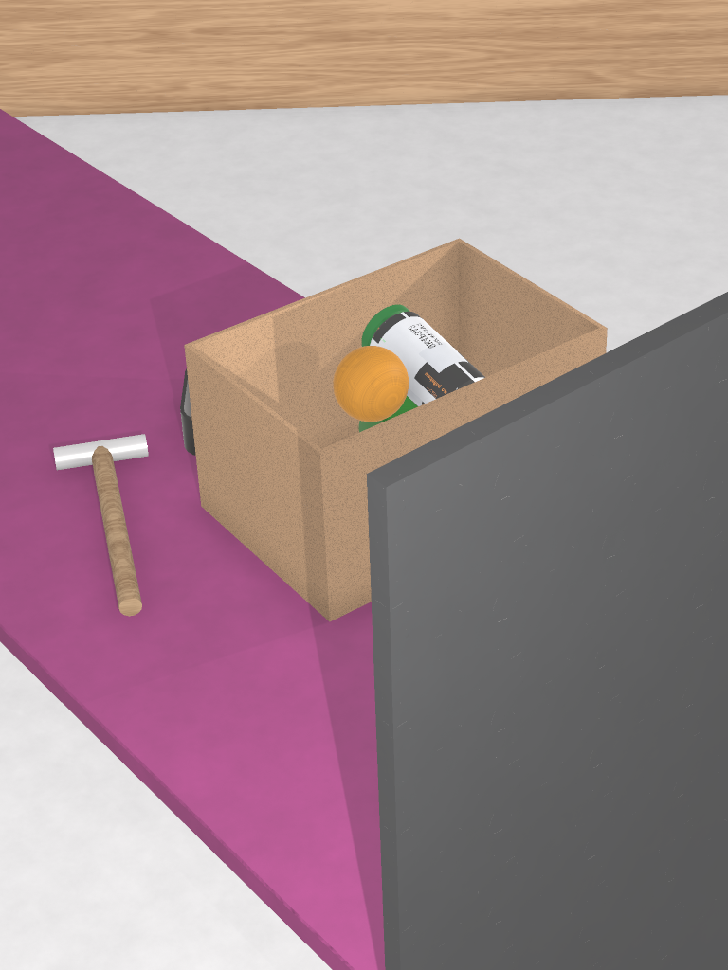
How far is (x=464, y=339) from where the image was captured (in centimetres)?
222.1

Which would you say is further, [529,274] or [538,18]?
[538,18]

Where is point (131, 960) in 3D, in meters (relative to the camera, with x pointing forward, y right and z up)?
(2.579, -0.329, -0.671)

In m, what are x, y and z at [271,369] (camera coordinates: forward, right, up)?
(2.072, -0.105, 0.131)

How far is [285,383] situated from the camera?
6.873 ft

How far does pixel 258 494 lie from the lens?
77.66 inches

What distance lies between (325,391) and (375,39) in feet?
9.161

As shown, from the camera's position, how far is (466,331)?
2.210 m

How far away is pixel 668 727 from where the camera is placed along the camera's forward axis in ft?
5.164

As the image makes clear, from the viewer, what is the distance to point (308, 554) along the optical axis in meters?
1.924

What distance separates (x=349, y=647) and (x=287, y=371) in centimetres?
35.6

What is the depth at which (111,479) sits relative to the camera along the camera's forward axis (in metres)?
2.123

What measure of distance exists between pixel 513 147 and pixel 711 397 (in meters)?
3.328

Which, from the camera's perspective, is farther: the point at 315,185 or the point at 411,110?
the point at 411,110

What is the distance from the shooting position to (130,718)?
1.833 m

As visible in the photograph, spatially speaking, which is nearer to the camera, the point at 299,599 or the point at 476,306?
the point at 299,599

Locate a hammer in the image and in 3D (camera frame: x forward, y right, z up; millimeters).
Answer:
[111,506], at (2079, -287, -24)

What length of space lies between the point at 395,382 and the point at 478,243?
2.317 meters
